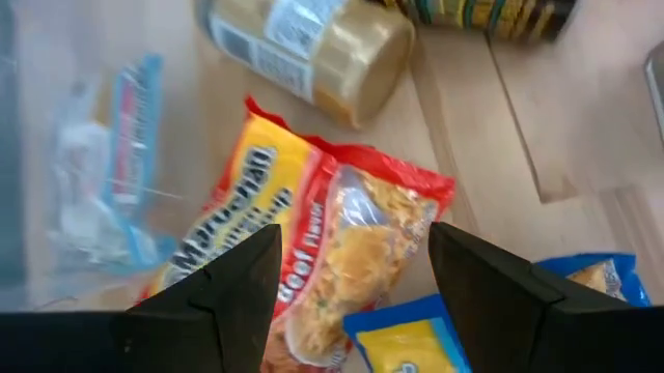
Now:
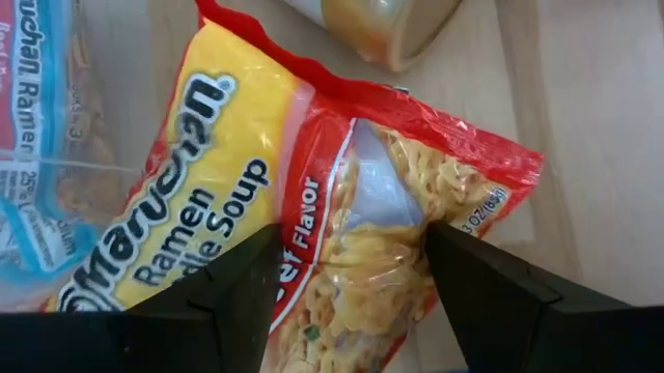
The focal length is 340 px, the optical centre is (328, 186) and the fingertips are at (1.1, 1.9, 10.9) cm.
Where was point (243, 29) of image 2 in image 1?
[277, 122]
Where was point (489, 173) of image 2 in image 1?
[425, 194]
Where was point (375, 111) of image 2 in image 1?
[354, 161]
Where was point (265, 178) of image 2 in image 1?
[288, 201]
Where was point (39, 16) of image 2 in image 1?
[147, 110]
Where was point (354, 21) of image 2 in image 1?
[331, 104]
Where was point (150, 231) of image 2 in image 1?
[218, 228]
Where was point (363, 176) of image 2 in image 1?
[349, 199]
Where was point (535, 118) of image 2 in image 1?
[445, 154]
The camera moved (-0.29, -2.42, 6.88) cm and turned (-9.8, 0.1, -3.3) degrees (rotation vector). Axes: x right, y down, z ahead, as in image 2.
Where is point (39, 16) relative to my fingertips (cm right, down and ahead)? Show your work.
Match in image 1: (147, 110)
Lens distortion: small
With the camera's turn undone = (147, 110) rotated by (9.8, -0.1, 3.3) degrees = (142, 35)
Shift in x = 142 - 39 = 103 px
Pixels from centre = 142 - 328 = -186 px
Depth = (focal length · move right - pixels from centre · move ahead) / shift = (340 · (-0.29) - (-186) · 6.88) / 103 = (-98.6 - (-1279.68)) / 103 = 1181.08 / 103 = 11.5 cm
Right of the camera = (x - centre x) · depth / focal length = (39 - 328) · 11.5 / 340 = -9.8 cm
Down from the camera = (y - centre y) · depth / focal length = (16 - 186) · 11.5 / 340 = -5.8 cm
Offset = (right, down, depth) - fingertips = (-9.8, -5.8, 11.5) - (1.1, 1.9, 10.9) = (-10.9, -7.7, 0.6) cm
If I closed now, would that point be between the fingertips? no
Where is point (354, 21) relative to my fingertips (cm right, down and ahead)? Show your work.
Match in image 1: (331, 104)
Lens distortion: small
With the camera's turn undone = (331, 104) rotated by (9.8, -0.1, 3.3) degrees = (337, 40)
Shift in y = 40 - 21 = 19 px
Pixels from centre = 40 - 186 = -146 px
Depth = (focal length · move down - pixels from centre · move ahead) / shift = (340 · (-2.42) - (-146) · 6.88) / 19 = (-822.8 - (-1004.48)) / 19 = 181.68 / 19 = 9.6 cm
Right of the camera = (x - centre x) · depth / focal length = (354 - 328) · 9.6 / 340 = 0.7 cm
Down from the camera = (y - centre y) · depth / focal length = (21 - 186) · 9.6 / 340 = -4.7 cm
Offset = (right, down, depth) - fingertips = (0.7, -4.7, 9.6) - (1.1, 1.9, 10.9) = (-0.4, -6.6, -1.3) cm
If I closed now, would that point be between the fingertips? no
